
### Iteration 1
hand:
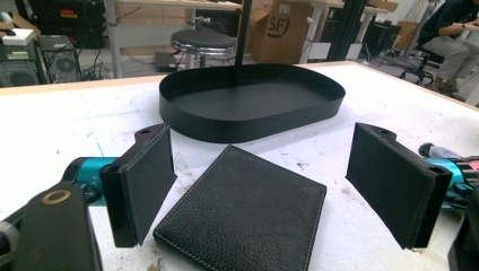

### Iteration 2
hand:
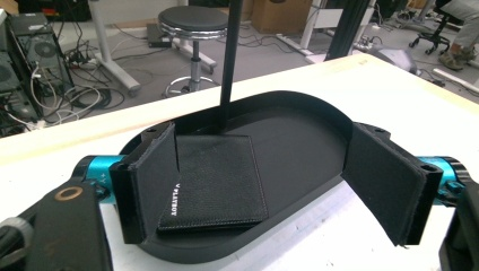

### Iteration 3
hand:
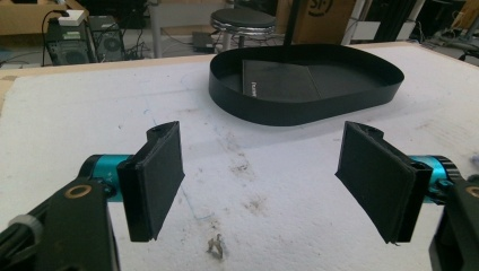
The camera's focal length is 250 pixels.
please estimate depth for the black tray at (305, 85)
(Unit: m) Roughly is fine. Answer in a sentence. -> Seen from the camera, the black tray at (305, 85) lies at a depth of 0.32 metres.
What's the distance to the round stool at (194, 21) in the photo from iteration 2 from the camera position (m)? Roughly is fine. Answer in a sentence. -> The round stool at (194, 21) in the photo from iteration 2 is at a depth of 0.99 metres.
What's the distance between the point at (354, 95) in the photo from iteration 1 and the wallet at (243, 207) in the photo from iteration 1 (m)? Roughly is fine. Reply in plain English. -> Straight-line distance, the point at (354, 95) in the photo from iteration 1 to the wallet at (243, 207) in the photo from iteration 1: 0.38 metres.
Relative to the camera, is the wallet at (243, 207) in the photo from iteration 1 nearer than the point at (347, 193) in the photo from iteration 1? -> yes
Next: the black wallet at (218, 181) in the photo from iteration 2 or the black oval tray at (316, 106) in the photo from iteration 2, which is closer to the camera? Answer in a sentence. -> Checking the black wallet at (218, 181) in the photo from iteration 2 against the black oval tray at (316, 106) in the photo from iteration 2, the one with less depth is the black wallet.
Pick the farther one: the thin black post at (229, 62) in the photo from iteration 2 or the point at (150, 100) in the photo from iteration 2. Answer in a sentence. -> Of the two, the thin black post at (229, 62) in the photo from iteration 2 and the point at (150, 100) in the photo from iteration 2, the farther is the point at (150, 100) in the photo from iteration 2.
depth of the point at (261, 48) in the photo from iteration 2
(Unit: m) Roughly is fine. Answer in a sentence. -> The depth of the point at (261, 48) in the photo from iteration 2 is 2.23 metres.
